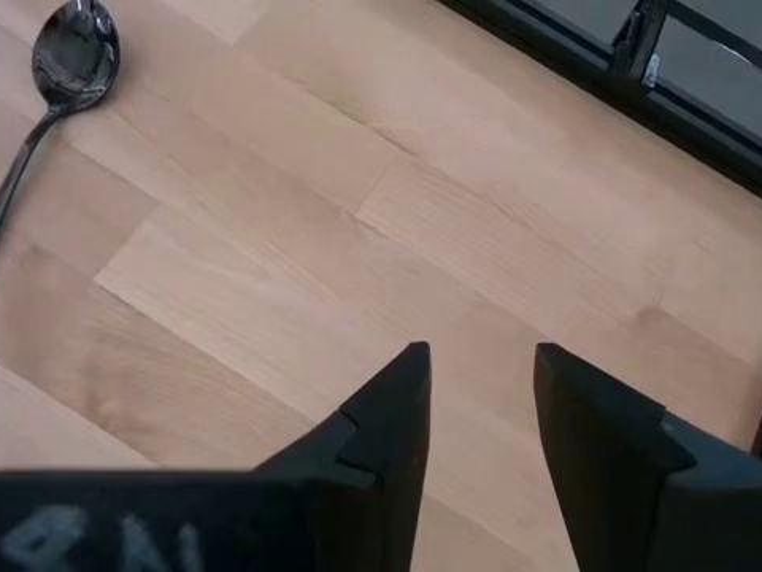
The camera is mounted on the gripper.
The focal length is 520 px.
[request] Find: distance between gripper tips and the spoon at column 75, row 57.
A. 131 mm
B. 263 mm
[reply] B
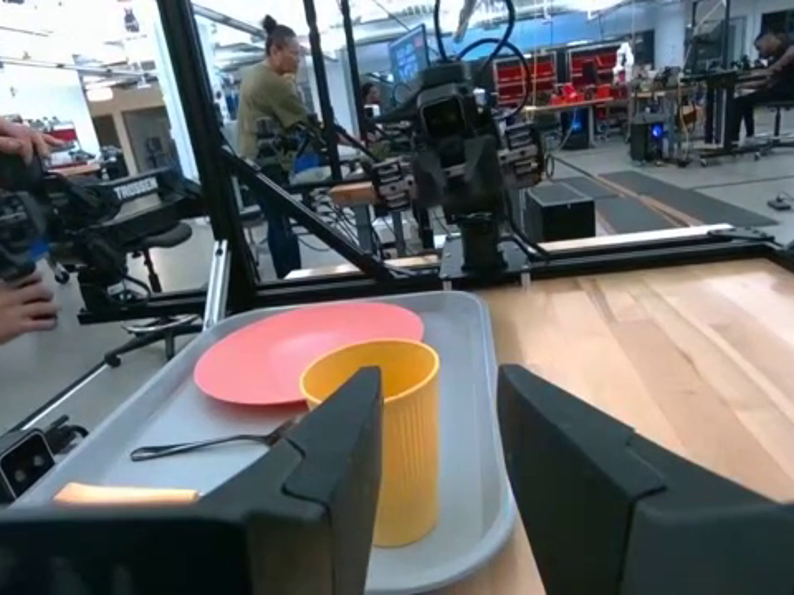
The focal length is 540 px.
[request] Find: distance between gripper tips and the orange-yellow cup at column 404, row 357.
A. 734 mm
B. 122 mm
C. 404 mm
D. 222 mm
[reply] D
